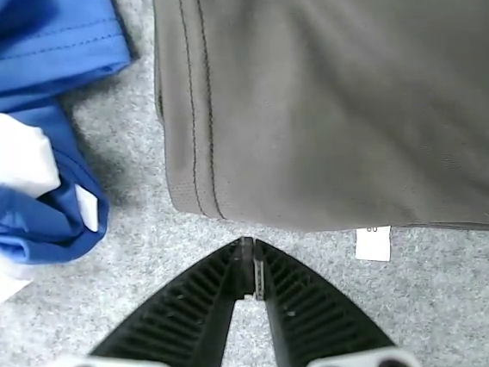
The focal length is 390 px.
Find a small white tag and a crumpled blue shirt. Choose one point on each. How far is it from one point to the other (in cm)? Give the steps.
Small white tag: pixel (374, 243), depth: about 18.2 cm
Crumpled blue shirt: pixel (51, 28), depth: about 14.3 cm
Offset in the image plane: about 15.4 cm
Depth offset = 18.2 - 14.3 = 3.9 cm
Distance = sqrt(offset in the image plane^2 + depth offset^2) = sqrt(15.4^2 + 3.9^2) = 15.9 cm
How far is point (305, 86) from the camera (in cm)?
16.0
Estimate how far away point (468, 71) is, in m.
0.156
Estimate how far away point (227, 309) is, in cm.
11.0
